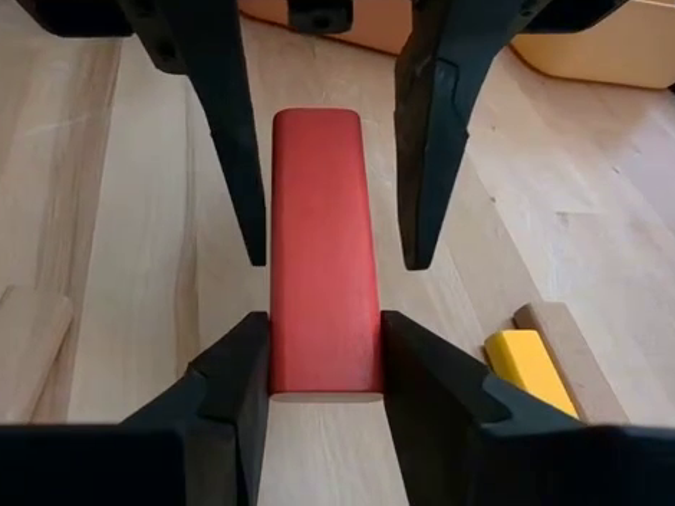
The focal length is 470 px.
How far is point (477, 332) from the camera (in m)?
0.228
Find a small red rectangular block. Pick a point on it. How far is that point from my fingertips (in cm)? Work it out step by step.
Where the fingertips would meet: pixel (324, 329), depth ≈ 10.9 cm
Small red rectangular block: pixel (326, 360), depth ≈ 9.6 cm
Forward = object depth - fingertip depth = 9.6 - 10.9 = -1.3 cm
Right of the fingertips ≈ -0.1 cm
Down from the fingertips ≈ 0.4 cm
Distance = √(forward² + right² + down²) = √((-1.3)² + (-0.1)² + 0.4²) = 1.4 cm
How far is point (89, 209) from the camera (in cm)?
22.0
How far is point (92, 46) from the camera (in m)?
0.299
